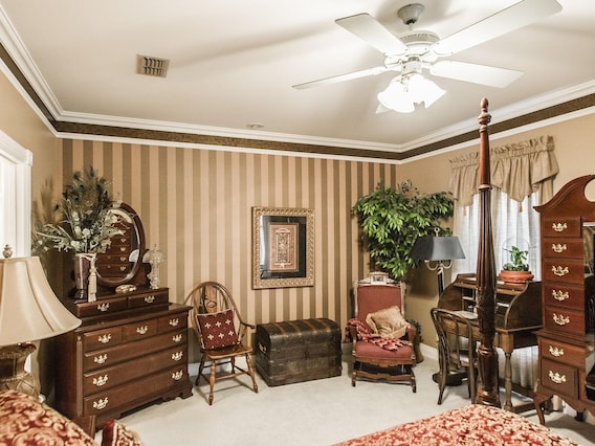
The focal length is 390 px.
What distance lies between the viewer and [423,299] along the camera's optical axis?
4851 millimetres

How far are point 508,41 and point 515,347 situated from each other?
7.46 ft

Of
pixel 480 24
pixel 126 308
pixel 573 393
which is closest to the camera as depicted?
pixel 480 24

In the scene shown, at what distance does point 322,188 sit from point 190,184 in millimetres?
1630

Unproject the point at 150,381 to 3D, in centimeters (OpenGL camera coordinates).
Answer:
(-126, -136, -326)

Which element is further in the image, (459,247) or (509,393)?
(459,247)

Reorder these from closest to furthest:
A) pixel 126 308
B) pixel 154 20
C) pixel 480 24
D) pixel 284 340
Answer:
1. pixel 480 24
2. pixel 154 20
3. pixel 126 308
4. pixel 284 340

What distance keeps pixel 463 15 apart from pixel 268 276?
127 inches

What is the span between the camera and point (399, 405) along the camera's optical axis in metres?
3.46

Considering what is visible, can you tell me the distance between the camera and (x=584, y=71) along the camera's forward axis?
2899 millimetres

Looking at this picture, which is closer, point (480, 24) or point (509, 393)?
point (480, 24)

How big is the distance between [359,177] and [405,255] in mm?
1205

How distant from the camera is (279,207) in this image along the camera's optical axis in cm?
462

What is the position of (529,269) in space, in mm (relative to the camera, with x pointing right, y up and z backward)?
(2104, -423, -3576)

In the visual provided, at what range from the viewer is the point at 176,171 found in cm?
416

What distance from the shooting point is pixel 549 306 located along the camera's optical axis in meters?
2.91

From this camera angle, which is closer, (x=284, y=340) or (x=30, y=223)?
(x=30, y=223)

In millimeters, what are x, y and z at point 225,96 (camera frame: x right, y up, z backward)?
(-617, 1083, -3292)

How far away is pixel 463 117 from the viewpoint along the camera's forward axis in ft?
13.2

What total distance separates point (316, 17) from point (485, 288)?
1673mm

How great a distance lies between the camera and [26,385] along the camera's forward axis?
1.61 metres

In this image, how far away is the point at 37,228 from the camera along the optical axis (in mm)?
3099

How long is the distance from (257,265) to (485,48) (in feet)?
9.96
